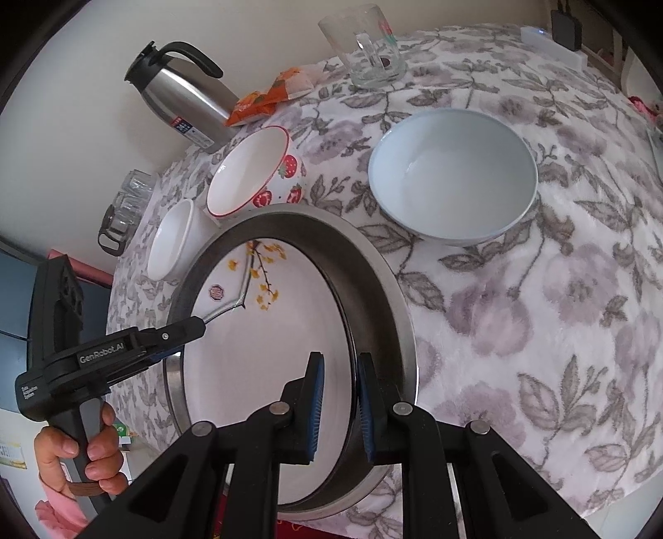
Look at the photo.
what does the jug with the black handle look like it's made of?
its body looks like stainless steel, with a black plastic-looking lid and handle.
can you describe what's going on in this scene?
someone is holding a black gripper over a table covered with a floral cloth. a plate with a flower design sits in a big metal pan, with bowls, a steel jug, glass mugs and an orange packet around it. the gripper's jaws are open near the plate.
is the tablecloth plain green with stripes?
no, it's a pale cloth with a purple and grey floral print.
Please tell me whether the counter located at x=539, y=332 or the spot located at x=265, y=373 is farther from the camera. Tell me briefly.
That's the spot located at x=265, y=373.
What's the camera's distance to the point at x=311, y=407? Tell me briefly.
Depth: 8.3 centimetres.
